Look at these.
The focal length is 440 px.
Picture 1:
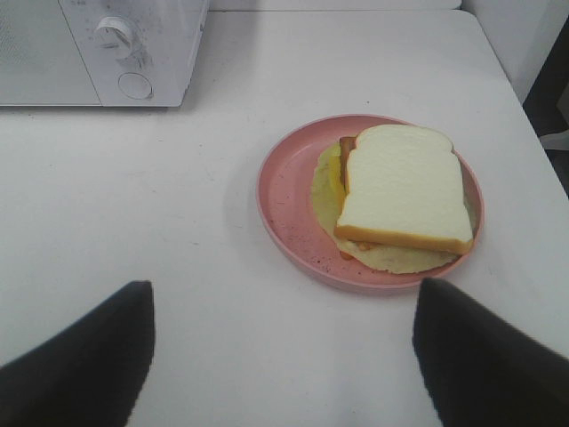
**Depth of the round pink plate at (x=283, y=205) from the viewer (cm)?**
about 44.2 centimetres

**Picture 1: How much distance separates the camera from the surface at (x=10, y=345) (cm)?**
about 36.1 centimetres

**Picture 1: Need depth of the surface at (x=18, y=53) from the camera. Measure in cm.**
about 47.0 centimetres

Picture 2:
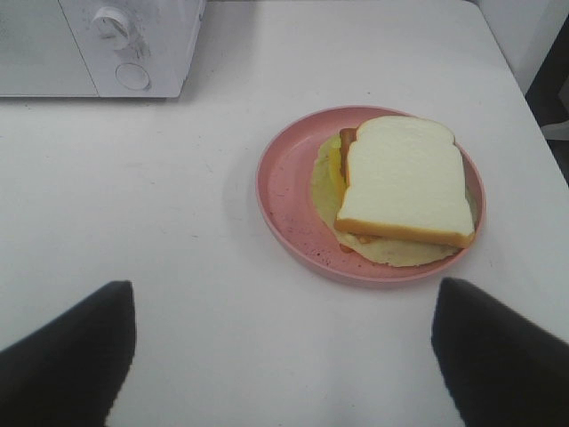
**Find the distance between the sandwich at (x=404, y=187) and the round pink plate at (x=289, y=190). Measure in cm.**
about 11.6 centimetres

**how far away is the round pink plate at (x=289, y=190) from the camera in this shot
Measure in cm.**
about 44.3 centimetres

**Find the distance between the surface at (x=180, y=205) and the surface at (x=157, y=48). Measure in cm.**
about 16.6 centimetres

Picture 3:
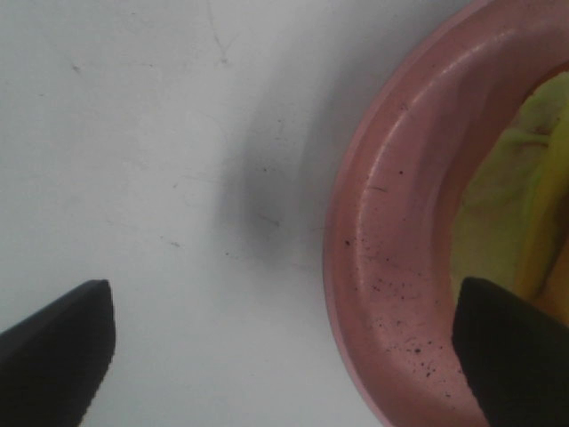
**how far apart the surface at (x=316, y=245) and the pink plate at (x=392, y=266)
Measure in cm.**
about 3.4 centimetres

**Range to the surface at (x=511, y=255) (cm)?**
about 17.1 centimetres

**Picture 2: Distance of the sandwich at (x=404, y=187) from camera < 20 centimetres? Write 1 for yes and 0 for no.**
0

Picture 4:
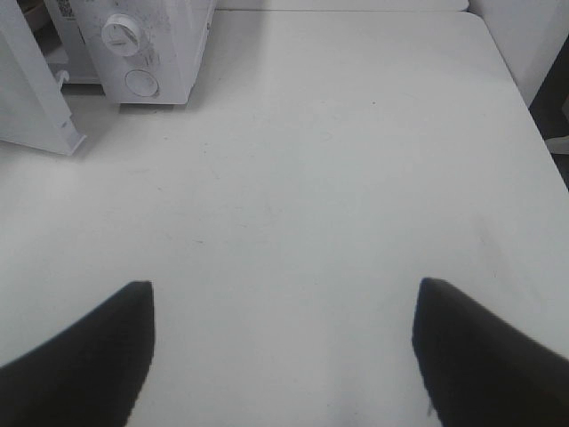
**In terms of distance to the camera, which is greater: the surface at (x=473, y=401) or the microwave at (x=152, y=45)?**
the microwave at (x=152, y=45)

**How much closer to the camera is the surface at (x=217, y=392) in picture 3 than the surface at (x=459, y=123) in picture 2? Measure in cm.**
30.2 centimetres

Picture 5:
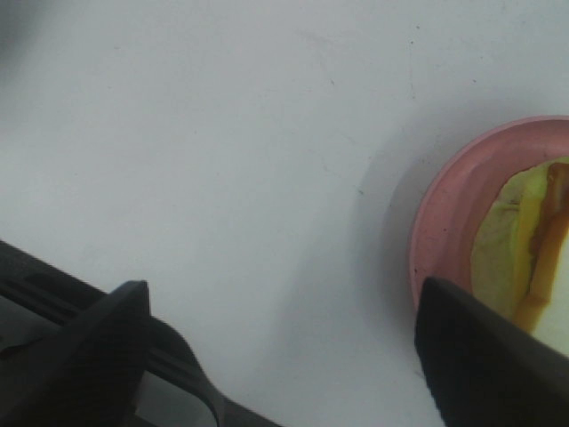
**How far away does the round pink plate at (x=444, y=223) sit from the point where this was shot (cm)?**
about 30.9 centimetres

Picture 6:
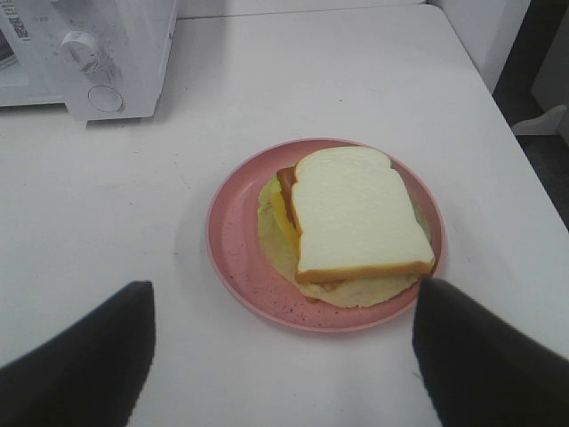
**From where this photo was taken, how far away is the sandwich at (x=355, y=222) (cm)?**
about 37.0 centimetres

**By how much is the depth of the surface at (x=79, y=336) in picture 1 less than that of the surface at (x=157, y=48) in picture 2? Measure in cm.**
37.6 centimetres

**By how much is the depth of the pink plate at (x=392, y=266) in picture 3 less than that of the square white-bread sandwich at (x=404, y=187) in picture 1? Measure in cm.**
20.0 centimetres

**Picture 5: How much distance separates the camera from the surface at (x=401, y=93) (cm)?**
about 32.4 centimetres

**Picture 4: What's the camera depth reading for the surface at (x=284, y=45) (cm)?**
about 62.9 centimetres

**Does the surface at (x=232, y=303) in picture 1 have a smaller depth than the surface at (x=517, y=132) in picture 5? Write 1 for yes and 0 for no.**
0

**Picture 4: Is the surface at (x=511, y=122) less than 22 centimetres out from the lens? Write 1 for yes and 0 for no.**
0

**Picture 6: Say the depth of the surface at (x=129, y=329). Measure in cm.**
about 10.0 centimetres

